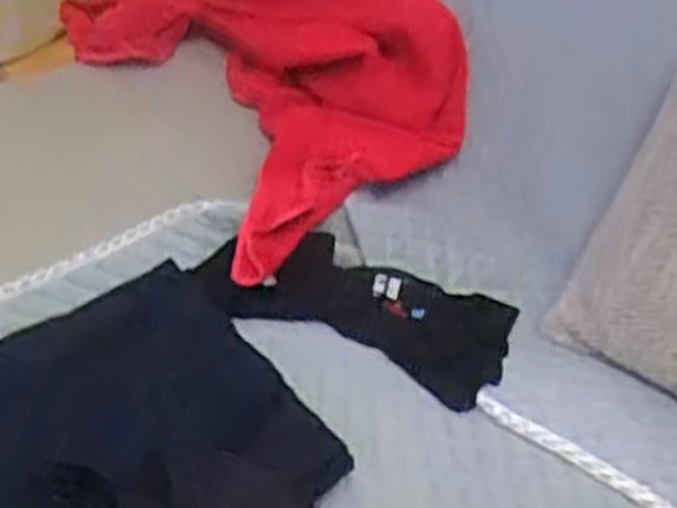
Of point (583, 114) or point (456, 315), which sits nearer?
point (456, 315)

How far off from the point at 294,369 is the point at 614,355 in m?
0.314

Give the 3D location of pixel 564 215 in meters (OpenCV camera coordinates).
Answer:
(0.318, -0.056, 1.360)

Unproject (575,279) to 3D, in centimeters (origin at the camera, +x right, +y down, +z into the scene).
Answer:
(23.0, 2.5, 94.3)

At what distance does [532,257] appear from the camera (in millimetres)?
1041

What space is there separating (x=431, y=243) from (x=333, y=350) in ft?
0.646

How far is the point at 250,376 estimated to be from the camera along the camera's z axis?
76.6 centimetres

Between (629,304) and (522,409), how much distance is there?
14.9 cm

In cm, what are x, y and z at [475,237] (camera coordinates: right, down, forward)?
(14.9, -1.9, 105.0)

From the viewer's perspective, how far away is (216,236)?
3.202 ft

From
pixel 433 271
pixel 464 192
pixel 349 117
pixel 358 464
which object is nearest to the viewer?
pixel 358 464

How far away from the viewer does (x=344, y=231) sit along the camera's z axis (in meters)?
0.973

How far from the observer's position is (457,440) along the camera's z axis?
0.806 meters

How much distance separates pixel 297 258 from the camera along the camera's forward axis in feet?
3.099

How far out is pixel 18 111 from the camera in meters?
1.200

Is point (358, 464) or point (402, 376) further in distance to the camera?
point (402, 376)

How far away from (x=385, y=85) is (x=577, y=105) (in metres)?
0.256

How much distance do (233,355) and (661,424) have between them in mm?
377

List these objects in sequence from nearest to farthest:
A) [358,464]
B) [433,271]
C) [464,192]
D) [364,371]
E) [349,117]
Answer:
[358,464], [364,371], [433,271], [349,117], [464,192]

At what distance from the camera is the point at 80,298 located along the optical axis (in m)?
0.872

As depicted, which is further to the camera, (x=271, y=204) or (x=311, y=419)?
(x=271, y=204)

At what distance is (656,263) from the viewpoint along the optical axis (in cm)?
88.0

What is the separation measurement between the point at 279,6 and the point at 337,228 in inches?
13.56
